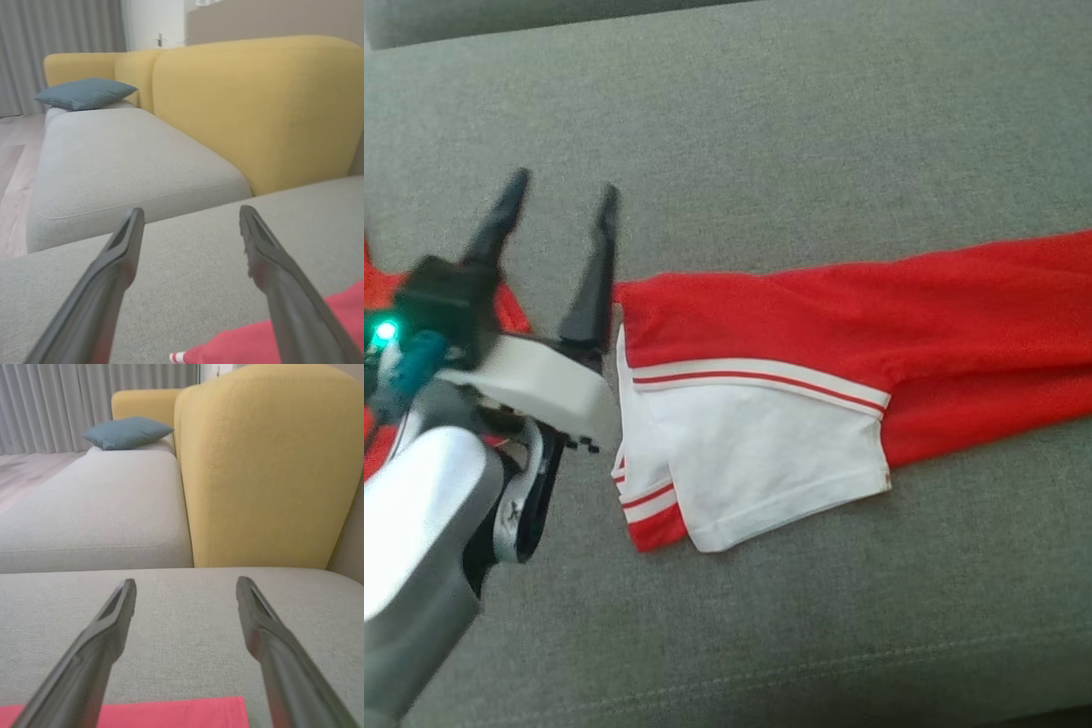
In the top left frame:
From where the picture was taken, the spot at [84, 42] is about 313.1 cm away.
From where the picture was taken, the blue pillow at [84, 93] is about 149.9 cm away.
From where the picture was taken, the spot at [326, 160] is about 67.2 cm away.
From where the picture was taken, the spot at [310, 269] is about 29.9 cm away.
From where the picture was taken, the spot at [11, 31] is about 280.9 cm away.
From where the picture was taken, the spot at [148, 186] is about 59.7 cm away.
